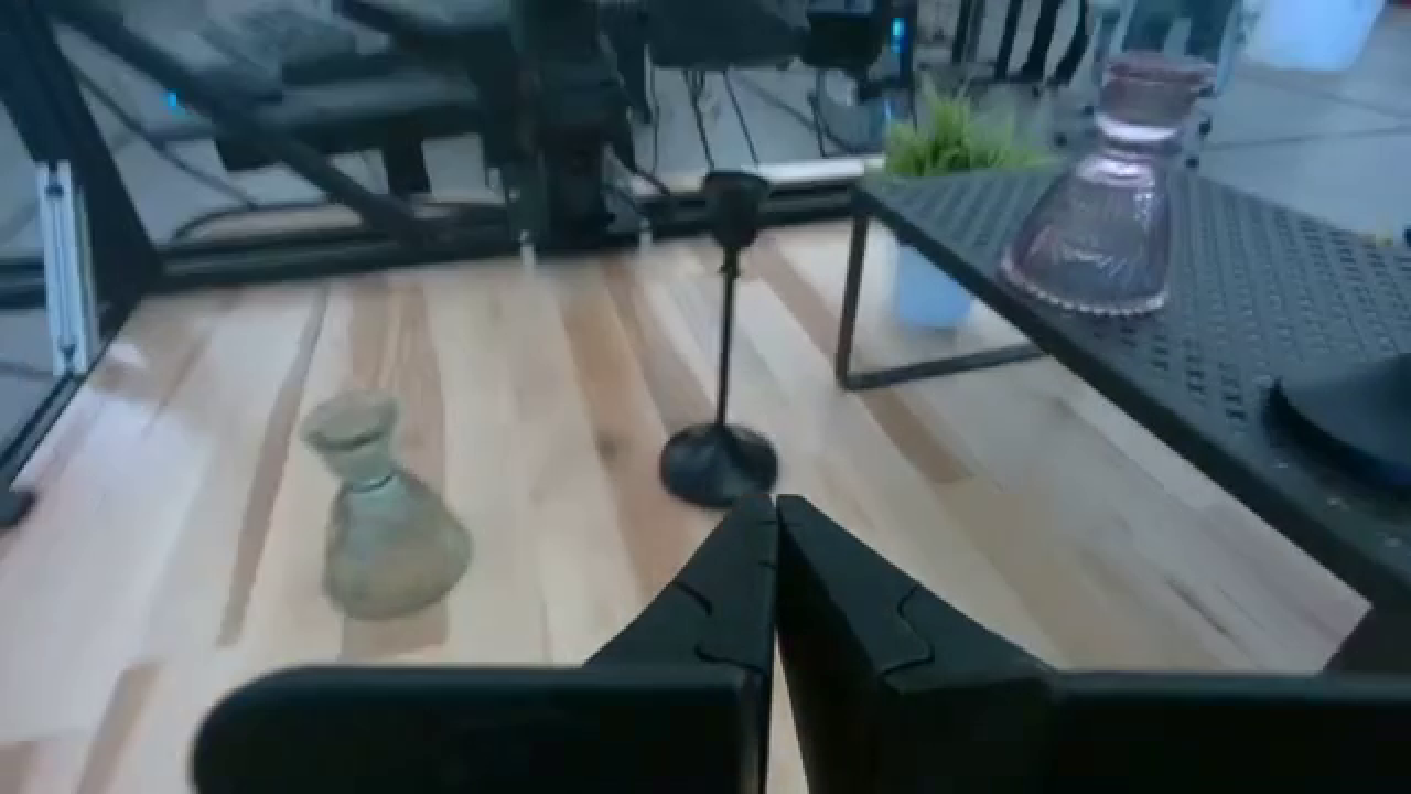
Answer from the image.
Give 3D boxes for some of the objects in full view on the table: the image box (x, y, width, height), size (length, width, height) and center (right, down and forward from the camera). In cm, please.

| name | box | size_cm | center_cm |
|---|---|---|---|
| green glass vase | [302, 393, 170, 227] | [5.4, 4.5, 9.1] | [-14.2, 5.1, 31.6] |

